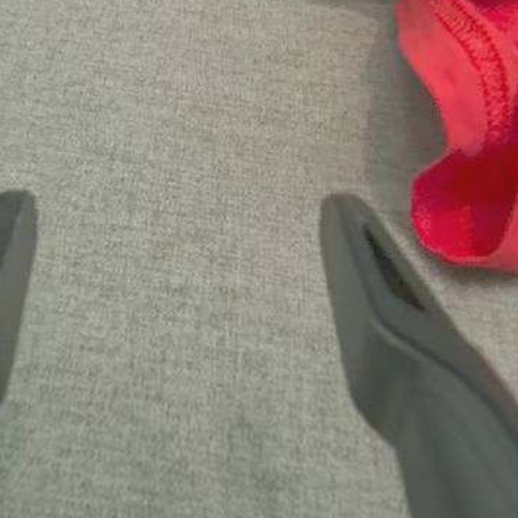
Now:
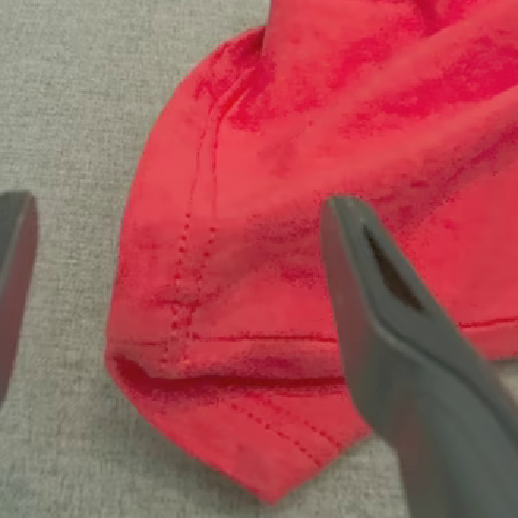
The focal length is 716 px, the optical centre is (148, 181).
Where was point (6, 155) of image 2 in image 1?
[98, 70]
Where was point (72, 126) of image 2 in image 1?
[167, 45]
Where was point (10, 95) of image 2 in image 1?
[101, 9]
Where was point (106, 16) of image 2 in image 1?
out of view
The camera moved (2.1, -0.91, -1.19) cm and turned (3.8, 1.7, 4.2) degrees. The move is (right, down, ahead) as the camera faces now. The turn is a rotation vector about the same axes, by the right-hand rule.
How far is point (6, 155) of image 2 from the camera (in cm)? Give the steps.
In image 1: (98, 70)
Lens distortion: small
Corrected for the turn = (98, 70) rotated by (-3.8, -1.7, -4.2) degrees = (71, 123)
Disparity in x = 71 - 6 = 65 px
Pixels from centre = 71 - 148 = -77 px
Depth = (focal length * move right - pixels from centre * move ahead) / disparity = (716 * 2.1 - (-77) * (-1.19)) / 65 = (1503.6 - 91.63) / 65 = 1411.97 / 65 = 21.7 cm
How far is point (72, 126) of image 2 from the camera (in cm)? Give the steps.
In image 1: (167, 45)
Lens distortion: small
Corrected for the turn = (167, 45) rotated by (-3.8, -1.7, -4.2) degrees = (137, 93)
Disparity in x = 137 - 72 = 65 px
Pixels from centre = 137 - 148 = -11 px
Depth = (focal length * move right - pixels from centre * move ahead) / disparity = (716 * 2.1 - (-11) * (-1.19)) / 65 = (1503.6 - 13.09) / 65 = 1490.51 / 65 = 22.9 cm
